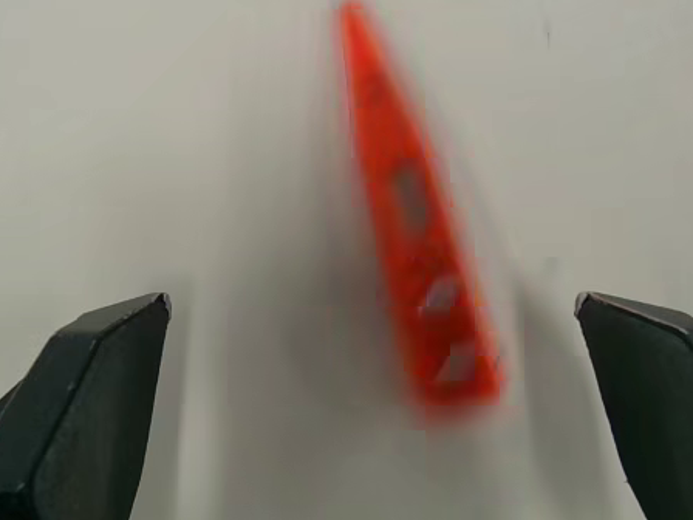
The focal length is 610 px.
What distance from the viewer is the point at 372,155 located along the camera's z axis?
0.446ft

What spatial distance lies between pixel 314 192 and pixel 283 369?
0.131 feet

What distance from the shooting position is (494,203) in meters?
0.137

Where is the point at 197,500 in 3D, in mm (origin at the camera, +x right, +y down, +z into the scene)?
(-27, 44, 109)

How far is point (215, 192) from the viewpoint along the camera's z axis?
13.4cm

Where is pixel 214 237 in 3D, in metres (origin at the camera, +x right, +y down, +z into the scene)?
(-0.028, -0.005, 0.130)

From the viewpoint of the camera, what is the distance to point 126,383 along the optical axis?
79 millimetres

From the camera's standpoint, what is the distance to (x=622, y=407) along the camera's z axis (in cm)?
9.0

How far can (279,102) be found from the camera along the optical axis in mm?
144

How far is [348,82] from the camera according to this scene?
0.481 feet

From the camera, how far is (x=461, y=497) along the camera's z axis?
11.3 centimetres

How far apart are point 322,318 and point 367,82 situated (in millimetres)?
58

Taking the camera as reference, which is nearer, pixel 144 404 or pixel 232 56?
pixel 144 404

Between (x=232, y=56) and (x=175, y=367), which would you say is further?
(x=232, y=56)

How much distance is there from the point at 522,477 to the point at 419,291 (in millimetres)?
40

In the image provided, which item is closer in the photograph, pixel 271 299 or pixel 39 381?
pixel 39 381

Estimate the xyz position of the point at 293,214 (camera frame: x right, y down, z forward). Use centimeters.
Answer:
(-1.2, -1.0, 13.3)

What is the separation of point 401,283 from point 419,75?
0.057 meters

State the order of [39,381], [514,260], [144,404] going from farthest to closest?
[514,260] → [144,404] → [39,381]

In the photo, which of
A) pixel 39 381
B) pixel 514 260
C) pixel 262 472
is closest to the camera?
pixel 39 381

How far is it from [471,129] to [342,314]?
55mm

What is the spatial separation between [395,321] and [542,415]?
3.4 centimetres

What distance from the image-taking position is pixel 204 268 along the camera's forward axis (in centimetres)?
12.7
